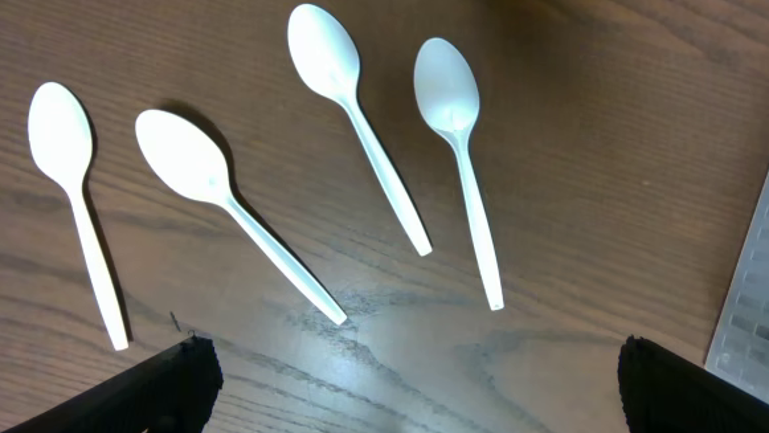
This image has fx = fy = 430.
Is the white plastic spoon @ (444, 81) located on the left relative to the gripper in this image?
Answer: No.
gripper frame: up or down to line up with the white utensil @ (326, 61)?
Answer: Shift up.
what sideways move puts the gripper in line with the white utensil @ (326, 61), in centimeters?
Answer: Probably 5.2 cm left.
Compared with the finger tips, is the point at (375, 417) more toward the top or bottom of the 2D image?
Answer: The point at (375, 417) is nearer the bottom of the 2D image than the finger tips.
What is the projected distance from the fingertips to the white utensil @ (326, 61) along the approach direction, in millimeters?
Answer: 198 mm along the approach axis.
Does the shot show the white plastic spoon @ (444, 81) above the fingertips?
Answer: Yes.
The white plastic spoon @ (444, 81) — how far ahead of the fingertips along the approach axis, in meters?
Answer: Something like 0.196 m.
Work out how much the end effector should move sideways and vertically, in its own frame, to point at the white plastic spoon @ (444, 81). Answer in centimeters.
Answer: It's 1.9 cm right and 2.8 cm up.
